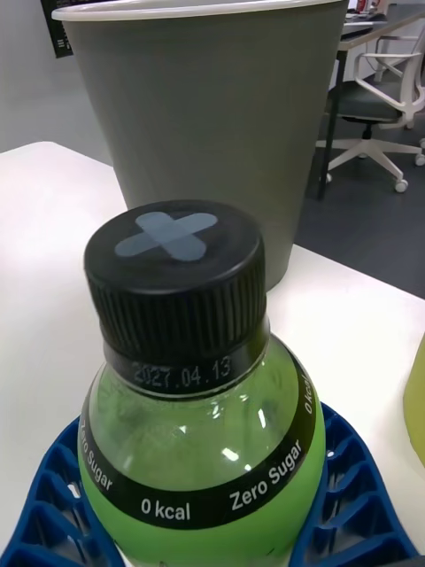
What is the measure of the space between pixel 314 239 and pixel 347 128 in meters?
1.26

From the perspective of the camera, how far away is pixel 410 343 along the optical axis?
29.0cm

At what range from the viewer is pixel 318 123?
255mm

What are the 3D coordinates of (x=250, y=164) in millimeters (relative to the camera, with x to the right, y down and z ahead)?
(28, -82, 234)

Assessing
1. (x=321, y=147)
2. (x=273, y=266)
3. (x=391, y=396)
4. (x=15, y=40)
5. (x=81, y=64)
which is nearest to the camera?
(x=81, y=64)

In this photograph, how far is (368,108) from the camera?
5.844 feet

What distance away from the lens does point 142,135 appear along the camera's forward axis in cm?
22.7

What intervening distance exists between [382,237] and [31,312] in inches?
64.06

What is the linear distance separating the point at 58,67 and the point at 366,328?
5.445 feet

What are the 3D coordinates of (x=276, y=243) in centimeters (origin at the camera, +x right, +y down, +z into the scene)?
(5.9, -3.8, 30.5)

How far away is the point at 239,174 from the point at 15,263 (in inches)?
12.21

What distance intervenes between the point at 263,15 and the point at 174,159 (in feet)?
0.31

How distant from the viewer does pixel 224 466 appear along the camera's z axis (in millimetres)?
79

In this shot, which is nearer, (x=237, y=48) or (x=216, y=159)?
(x=237, y=48)

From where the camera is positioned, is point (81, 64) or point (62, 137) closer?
point (81, 64)

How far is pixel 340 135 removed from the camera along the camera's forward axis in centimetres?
233.3

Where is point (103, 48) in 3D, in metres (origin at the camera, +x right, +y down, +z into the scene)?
(-0.060, -0.135, 0.195)

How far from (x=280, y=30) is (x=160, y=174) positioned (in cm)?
11.1

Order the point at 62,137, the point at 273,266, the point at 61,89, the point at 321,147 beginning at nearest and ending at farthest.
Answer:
the point at 273,266 < the point at 61,89 < the point at 62,137 < the point at 321,147

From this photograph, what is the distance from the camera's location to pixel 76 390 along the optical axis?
0.28 metres

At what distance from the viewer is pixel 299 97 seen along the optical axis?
0.22 meters

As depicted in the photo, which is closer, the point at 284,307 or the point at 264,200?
the point at 264,200

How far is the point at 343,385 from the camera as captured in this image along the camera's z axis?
265 millimetres
